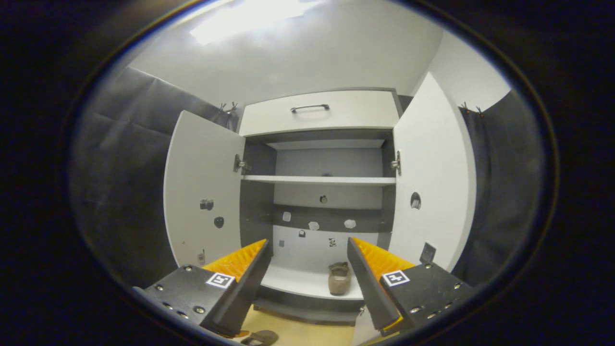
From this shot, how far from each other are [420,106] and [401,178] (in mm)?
196

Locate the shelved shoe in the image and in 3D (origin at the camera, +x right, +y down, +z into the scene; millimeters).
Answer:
(338,278), at (108, 406, 419)

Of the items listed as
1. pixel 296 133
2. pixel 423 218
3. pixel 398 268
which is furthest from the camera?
pixel 296 133

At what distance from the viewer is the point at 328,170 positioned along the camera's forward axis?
0.654 m

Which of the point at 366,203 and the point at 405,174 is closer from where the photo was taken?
the point at 405,174

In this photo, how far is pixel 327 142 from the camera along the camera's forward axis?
0.561 m

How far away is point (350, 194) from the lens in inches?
24.76

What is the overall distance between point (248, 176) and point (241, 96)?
1.739m

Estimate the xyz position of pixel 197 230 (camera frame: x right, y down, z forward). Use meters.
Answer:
(-0.270, 0.151, 0.282)

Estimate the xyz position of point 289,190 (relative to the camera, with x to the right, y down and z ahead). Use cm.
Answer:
(-8.8, 7.4, 70.2)

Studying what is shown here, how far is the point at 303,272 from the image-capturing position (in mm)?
545

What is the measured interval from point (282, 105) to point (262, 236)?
1.925 feet

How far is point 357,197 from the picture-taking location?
61.9cm

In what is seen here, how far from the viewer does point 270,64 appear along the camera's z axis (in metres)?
1.214

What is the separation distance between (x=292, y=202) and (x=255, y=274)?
1.964 feet

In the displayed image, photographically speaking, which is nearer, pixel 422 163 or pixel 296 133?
pixel 422 163

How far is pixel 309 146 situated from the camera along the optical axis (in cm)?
63.9

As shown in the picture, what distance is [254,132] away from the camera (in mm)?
480

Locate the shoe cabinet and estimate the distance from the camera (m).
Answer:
(319, 115), 0.427 m
